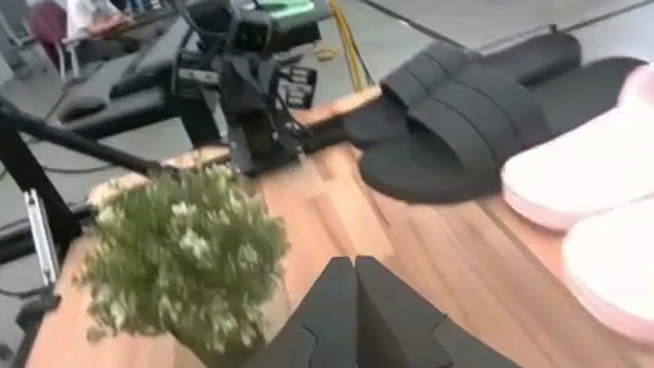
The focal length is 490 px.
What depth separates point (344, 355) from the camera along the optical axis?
2.48 inches

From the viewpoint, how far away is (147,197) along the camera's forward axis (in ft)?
1.309

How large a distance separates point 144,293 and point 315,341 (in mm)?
341

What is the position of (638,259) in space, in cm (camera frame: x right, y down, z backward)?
(16.2, 3.9, -25.6)

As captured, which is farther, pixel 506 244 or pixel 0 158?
pixel 0 158

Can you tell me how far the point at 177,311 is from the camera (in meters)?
0.365

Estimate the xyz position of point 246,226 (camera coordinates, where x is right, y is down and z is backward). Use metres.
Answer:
(-0.065, 0.034, -0.389)

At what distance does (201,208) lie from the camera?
1.261 ft

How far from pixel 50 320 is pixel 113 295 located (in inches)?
14.11

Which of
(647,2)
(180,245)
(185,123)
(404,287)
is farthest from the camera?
(647,2)

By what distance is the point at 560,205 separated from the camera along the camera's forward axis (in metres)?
0.307

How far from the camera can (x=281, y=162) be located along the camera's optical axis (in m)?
0.810

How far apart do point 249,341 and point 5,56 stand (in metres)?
6.002

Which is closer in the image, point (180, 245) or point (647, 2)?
point (180, 245)

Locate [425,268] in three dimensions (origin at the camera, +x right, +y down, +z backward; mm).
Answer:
(108, 93, -540)

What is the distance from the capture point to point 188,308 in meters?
0.371

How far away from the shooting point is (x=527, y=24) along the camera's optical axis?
349.5cm

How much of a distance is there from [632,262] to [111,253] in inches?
13.54

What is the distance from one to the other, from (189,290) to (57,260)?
496mm

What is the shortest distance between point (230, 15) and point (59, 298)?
0.461 meters

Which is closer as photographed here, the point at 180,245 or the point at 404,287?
the point at 404,287

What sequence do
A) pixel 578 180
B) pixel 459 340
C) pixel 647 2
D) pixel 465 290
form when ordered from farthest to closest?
1. pixel 647 2
2. pixel 465 290
3. pixel 578 180
4. pixel 459 340

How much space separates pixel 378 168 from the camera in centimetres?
40.1
